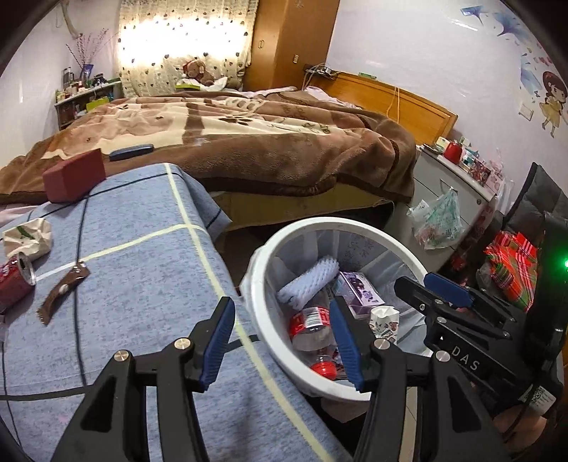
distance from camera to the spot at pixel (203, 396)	5.1 inches.
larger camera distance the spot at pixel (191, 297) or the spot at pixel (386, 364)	The spot at pixel (191, 297).
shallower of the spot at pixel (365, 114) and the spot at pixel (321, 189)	The spot at pixel (321, 189).
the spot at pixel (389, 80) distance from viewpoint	43.4 inches.
